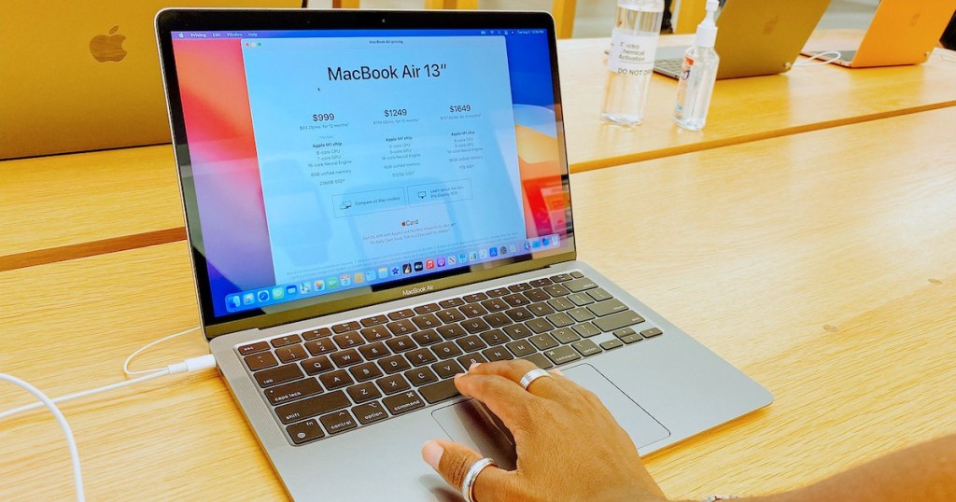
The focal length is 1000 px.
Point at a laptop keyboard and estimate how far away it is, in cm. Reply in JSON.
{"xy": [431, 352], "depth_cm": 64.9}
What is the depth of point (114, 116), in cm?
88.3
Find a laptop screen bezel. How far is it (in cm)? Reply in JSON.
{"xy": [336, 23], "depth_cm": 67.8}
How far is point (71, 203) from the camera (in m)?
0.809
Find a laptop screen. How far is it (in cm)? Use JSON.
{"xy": [364, 159], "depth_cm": 68.0}
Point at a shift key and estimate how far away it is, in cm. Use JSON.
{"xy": [313, 407], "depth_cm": 59.2}
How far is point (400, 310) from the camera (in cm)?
68.6
